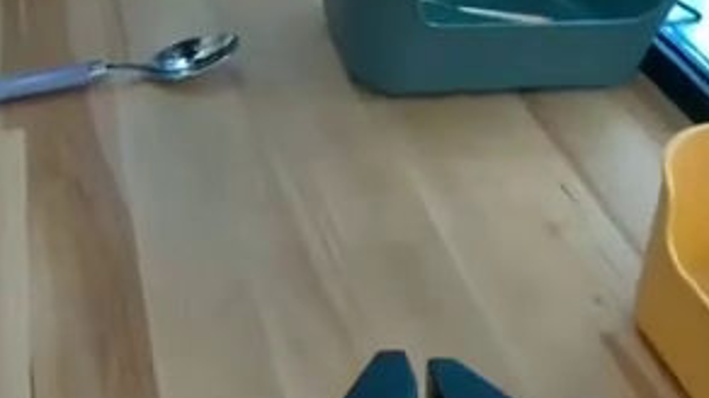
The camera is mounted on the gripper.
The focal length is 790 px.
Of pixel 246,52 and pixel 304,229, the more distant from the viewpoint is pixel 246,52.
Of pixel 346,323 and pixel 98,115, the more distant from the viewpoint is pixel 98,115.
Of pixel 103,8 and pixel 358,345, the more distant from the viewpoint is pixel 103,8.
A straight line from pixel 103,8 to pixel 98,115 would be 111 millimeters long.
